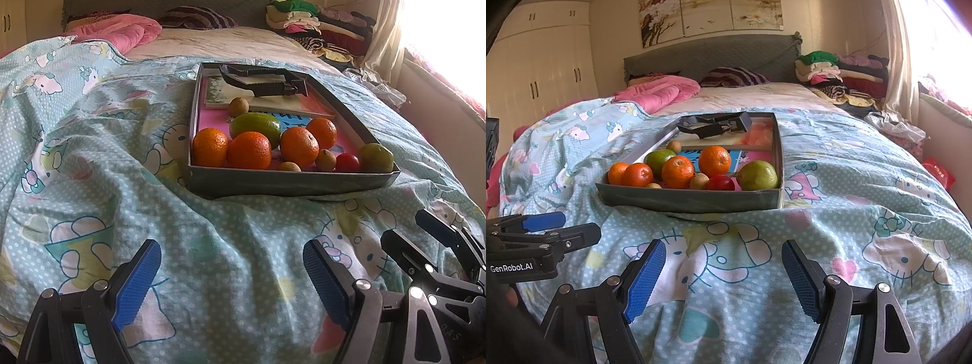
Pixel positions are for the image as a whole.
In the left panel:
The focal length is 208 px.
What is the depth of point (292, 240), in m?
0.15
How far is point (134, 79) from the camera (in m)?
0.34
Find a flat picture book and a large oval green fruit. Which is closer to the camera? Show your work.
Flat picture book: pixel (269, 103), depth ≈ 28.6 cm
Large oval green fruit: pixel (256, 125), depth ≈ 19.5 cm
Comparison: 19.5 < 28.6
Answer: large oval green fruit
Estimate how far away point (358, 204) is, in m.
0.20
